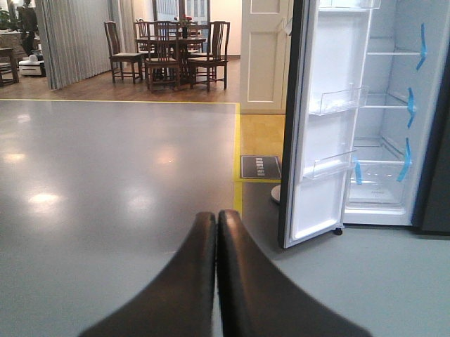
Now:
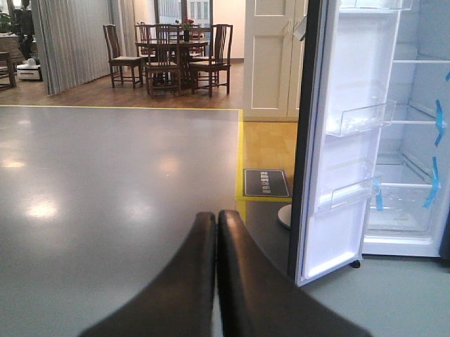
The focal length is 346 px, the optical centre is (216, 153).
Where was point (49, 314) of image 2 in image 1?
[72, 271]
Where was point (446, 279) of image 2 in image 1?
[417, 243]
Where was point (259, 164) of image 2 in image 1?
[255, 151]
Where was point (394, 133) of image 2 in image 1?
[375, 120]
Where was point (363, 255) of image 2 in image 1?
[344, 224]
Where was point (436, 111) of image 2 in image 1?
[409, 97]
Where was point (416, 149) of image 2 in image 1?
[393, 132]
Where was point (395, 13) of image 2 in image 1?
[367, 12]
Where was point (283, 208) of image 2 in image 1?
[275, 187]
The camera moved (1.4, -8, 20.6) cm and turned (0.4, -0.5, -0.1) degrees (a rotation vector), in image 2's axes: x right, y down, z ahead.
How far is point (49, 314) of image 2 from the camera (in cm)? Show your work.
In image 1: (72, 271)
Lens distortion: small
Corrected for the turn = (72, 271) rotated by (-0.4, 0.5, 0.1) degrees = (75, 273)
Disparity in y = 273 − 314 = -41 px
Pixels from centre = 273 − 153 = 120 px
Depth = (focal length × move down − pixels from centre × move ahead) ÷ disparity = (346 × (-8) − 120 × 20.6) ÷ (-41) = (-2768 − 2472) ÷ (-41) = -5240 ÷ (-41) = 127.8 cm
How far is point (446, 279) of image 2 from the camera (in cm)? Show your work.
In image 1: (417, 243)
Lens distortion: small
Corrected for the turn = (417, 243) rotated by (-0.4, 0.5, 0.1) degrees = (421, 246)
Disparity in y = 246 − 279 = -33 px
Pixels from centre = 246 − 153 = 93 px
Depth = (focal length × move down − pixels from centre × move ahead) ÷ disparity = (346 × (-8) − 93 × 20.6) ÷ (-33) = (-2768 − 1915.8) ÷ (-33) = -4683.8 ÷ (-33) = 141.9 cm
